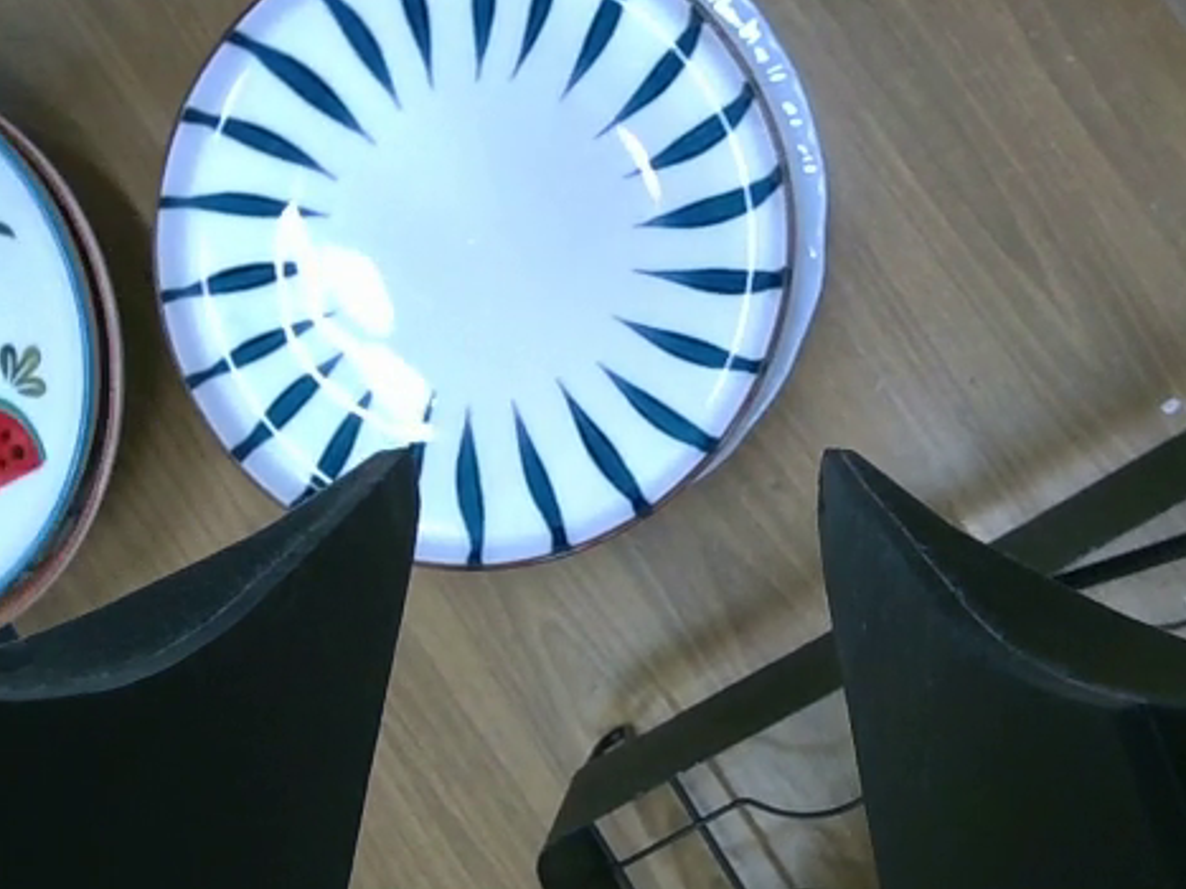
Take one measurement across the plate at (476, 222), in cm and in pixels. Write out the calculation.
Physical span ≈ 20.1 cm
Edges: (183, 108), (767, 357)
Apparent span = √((767 − 183)² + (357 − 108)²) = 635 px
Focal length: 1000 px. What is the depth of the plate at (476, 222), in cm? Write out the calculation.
Depth = focal length × physical span ÷ apparent span = 1000 × 20.1 ÷ 635 = 31.7 cm
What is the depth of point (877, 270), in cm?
33.9
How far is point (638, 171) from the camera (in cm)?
30.9
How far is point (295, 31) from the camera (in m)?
0.32
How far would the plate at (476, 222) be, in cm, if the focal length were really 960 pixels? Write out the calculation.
Depth = focal length × physical span ÷ apparent span = 960 × 20.1 ÷ 635 = 30.4 cm
